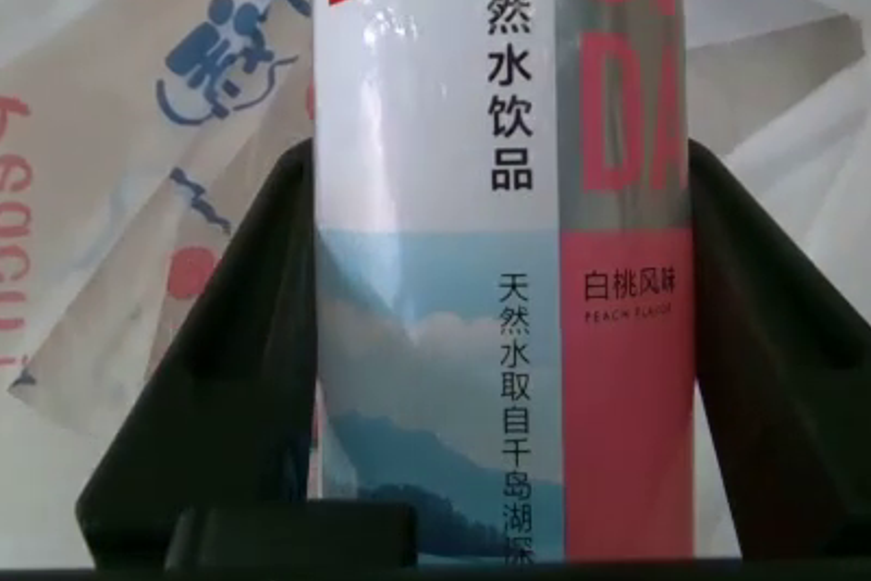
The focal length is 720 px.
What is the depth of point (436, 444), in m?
0.08
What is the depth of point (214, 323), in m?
0.08
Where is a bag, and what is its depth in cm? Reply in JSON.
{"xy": [7, 146], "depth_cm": 19.6}
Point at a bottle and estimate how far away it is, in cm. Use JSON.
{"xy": [506, 238], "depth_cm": 8.1}
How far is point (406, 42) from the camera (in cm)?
8.4
